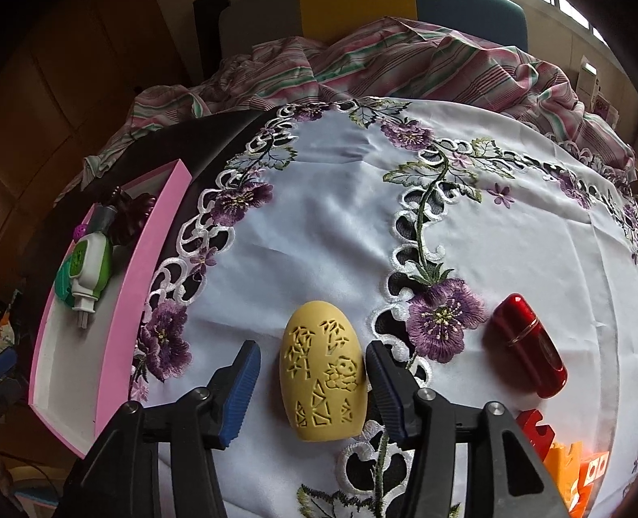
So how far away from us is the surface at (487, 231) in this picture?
about 16.8 centimetres
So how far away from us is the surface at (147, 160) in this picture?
about 36.4 centimetres
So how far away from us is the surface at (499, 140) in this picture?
about 23.7 centimetres
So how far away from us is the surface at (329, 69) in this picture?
about 46.5 centimetres
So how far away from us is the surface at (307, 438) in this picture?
about 9.2 centimetres
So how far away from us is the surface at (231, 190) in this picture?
about 22.6 centimetres
